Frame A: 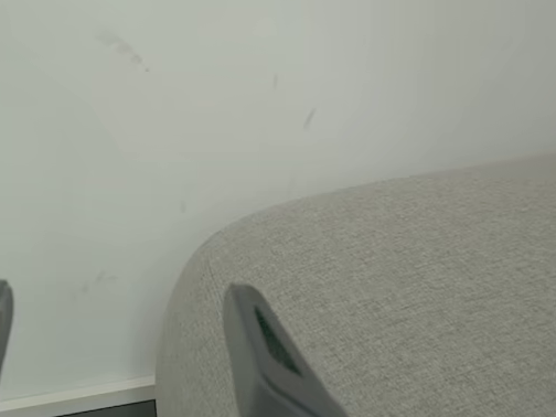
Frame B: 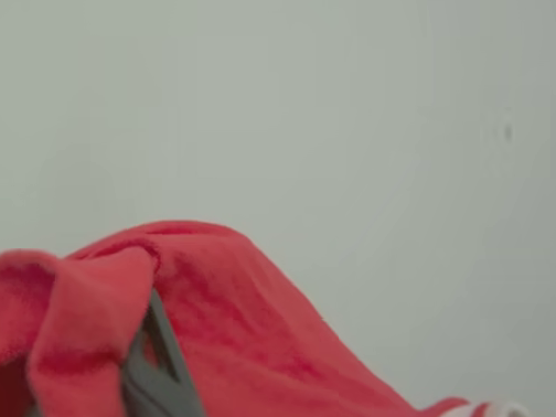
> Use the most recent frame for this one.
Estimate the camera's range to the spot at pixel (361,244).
Close to 53.4 cm.
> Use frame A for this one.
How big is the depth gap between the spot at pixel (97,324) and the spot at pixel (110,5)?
by 12.8 cm
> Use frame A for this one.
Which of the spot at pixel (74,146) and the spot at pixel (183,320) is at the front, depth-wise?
The spot at pixel (183,320) is nearer the lens.
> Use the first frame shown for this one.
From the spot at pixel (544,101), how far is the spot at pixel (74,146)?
About 44.7 cm apart.
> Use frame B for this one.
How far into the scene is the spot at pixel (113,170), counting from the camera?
Around 54.3 cm.
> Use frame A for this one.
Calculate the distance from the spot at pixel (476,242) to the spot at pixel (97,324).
36.5 cm or so.
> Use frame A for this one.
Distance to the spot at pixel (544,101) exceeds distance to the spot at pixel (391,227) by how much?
by 26.5 cm
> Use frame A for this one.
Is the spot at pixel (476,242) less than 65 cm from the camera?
yes
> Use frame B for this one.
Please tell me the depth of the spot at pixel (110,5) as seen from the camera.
Approximately 50.5 cm.
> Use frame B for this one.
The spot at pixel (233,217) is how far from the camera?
The depth is 54.2 cm.
